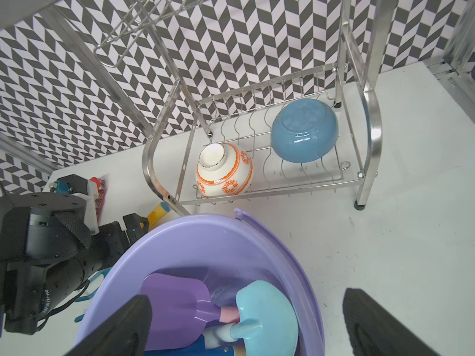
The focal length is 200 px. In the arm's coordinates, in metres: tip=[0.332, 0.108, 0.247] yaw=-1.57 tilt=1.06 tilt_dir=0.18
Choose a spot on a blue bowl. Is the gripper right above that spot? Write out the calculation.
Blue bowl: pixel (303, 131)
Where the gripper would land: (275, 313)
Offset right in the image ≈ 0.066 m
Offset up in the image ≈ 0.226 m
Image right, in the arm's axes = (cos(yaw), sin(yaw)) = (cos(-1.57), sin(-1.57)) = (0.001, -1.000)
Image up, in the arm's axes = (-sin(yaw), cos(yaw)) = (1.000, 0.001)
Move = offset right × image right + offset up × image up = 0.066 × (0.001, -1.000) + 0.226 × (1.000, 0.001) = (0.226, -0.066) m
Goal = tip + move = (0.332, 0.108) + (0.226, -0.066) = (0.558, 0.042) m
Distance to move = √(0.226² + (-0.066)²) = 0.235 m
Lined up (within 0.02 m)? 0.235 ≥ 0.02, so no
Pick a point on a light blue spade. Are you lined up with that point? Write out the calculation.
Light blue spade: pixel (267, 311)
Where the gripper would land: (275, 313)
Offset right in the image ≈ -0.009 m
Offset up in the image ≈ 0.001 m
Image right, in the arm's axes = (cos(yaw), sin(yaw)) = (cos(-1.57), sin(-1.57)) = (0.001, -1.000)
Image up, in the arm's axes = (-sin(yaw), cos(yaw)) = (1.000, 0.001)
Move = offset right × image right + offset up × image up = -0.009 × (0.001, -1.000) + 0.001 × (1.000, 0.001) = (0.001, 0.009) m
Goal = tip + move = (0.332, 0.108) + (0.001, 0.009) = (0.333, 0.117) m
Distance to move = √(0.001² + 0.009²) = 0.009 m
Lined up (within 0.02 m)? 0.009 < 0.02, so yes
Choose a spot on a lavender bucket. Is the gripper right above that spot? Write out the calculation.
Lavender bucket: pixel (211, 241)
Where the gripper would land: (275, 313)
Offset right in the image ≈ -0.061 m
Offset up in the image ≈ 0.064 m
Image right, in the arm's axes = (cos(yaw), sin(yaw)) = (cos(-1.57), sin(-1.57)) = (0.001, -1.000)
Image up, in the arm's axes = (-sin(yaw), cos(yaw)) = (1.000, 0.001)
Move = offset right × image right + offset up × image up = -0.061 × (0.001, -1.000) + 0.064 × (1.000, 0.001) = (0.064, 0.061) m
Goal = tip + move = (0.332, 0.108) + (0.064, 0.061) = (0.396, 0.169) m
Distance to move = √(0.064² + 0.061²) = 0.088 m
Lined up (within 0.02 m)? 0.088 ≥ 0.02, so no
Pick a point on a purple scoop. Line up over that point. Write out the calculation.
Purple scoop: pixel (177, 302)
Where the gripper would land: (275, 313)
Offset right in the image ≈ -0.115 m
Offset up in the image ≈ 0.011 m
Image right, in the arm's axes = (cos(yaw), sin(yaw)) = (cos(-1.57), sin(-1.57)) = (0.001, -1.000)
Image up, in the arm's axes = (-sin(yaw), cos(yaw)) = (1.000, 0.001)
Move = offset right × image right + offset up × image up = -0.115 × (0.001, -1.000) + 0.011 × (1.000, 0.001) = (0.011, 0.115) m
Goal = tip + move = (0.332, 0.108) + (0.011, 0.115) = (0.343, 0.223) m
Distance to move = √(0.011² + 0.115²) = 0.116 m
Lined up before moving (within 0.02 m)? 0.116 ≥ 0.02, so no
